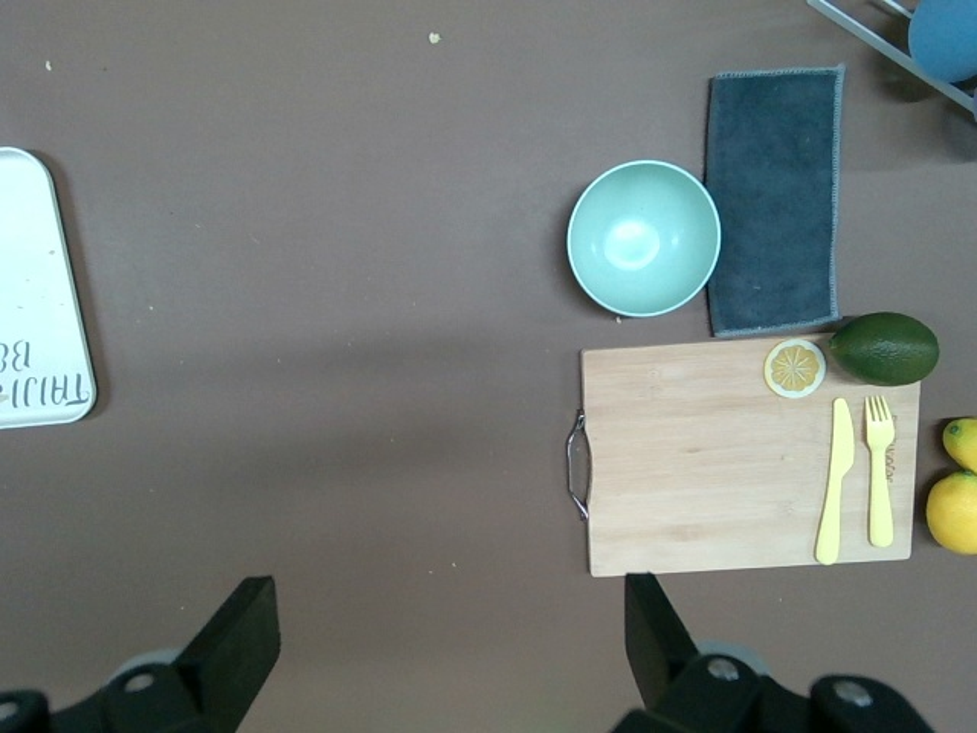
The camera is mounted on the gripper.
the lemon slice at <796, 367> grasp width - 57 millimetres
